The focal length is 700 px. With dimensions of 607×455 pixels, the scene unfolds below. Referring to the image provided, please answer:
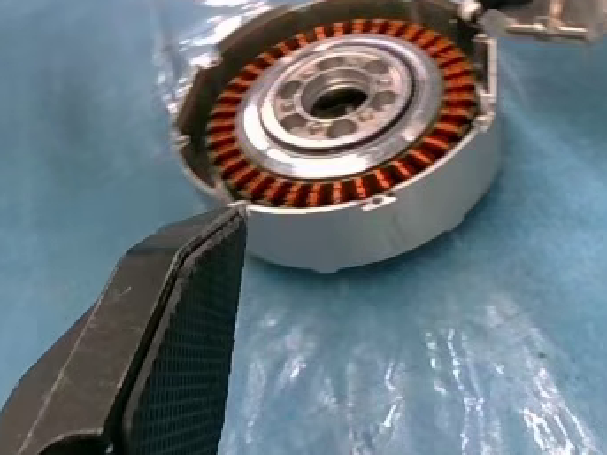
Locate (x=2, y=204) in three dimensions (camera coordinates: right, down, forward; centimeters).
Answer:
(-10.4, -0.8, 25.4)

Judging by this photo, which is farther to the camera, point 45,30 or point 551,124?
point 45,30

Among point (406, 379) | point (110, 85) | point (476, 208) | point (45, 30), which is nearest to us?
point (406, 379)

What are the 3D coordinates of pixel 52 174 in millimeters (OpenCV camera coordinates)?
(-89, -19, 257)

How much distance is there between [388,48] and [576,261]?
0.08 m

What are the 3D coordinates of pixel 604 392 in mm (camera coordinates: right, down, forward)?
(69, 38, 158)

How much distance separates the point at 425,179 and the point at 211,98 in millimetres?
78

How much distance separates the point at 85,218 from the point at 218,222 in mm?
154

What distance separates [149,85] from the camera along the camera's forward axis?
0.896ft

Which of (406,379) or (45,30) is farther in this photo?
(45,30)

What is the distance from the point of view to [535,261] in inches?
7.16

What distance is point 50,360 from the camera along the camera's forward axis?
7.1cm

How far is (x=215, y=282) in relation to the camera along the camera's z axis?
0.09 meters

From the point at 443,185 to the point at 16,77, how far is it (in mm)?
211

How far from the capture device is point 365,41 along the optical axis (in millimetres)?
210

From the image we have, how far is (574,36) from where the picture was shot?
0.17 meters

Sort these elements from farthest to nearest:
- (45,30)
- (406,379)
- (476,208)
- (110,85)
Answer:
(45,30)
(110,85)
(476,208)
(406,379)

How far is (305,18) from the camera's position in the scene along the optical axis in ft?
0.73

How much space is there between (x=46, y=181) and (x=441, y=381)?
16.0 cm

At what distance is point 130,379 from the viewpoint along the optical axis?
0.07 meters

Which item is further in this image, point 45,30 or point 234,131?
point 45,30

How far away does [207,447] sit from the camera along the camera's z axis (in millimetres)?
86

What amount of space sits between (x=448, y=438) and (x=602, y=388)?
0.122 feet
